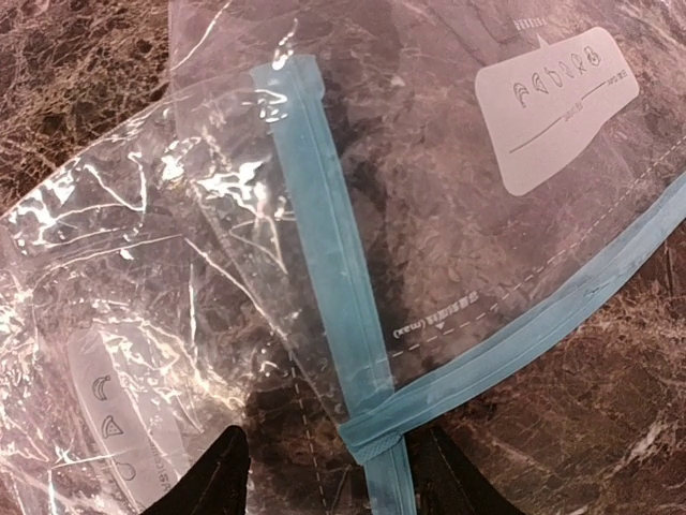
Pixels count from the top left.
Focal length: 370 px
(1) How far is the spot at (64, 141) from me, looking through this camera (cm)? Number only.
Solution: 10.1
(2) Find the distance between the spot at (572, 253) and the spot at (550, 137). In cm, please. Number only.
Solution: 3.4
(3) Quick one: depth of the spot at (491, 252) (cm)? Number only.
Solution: 9.3
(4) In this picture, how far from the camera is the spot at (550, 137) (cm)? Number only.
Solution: 8.9
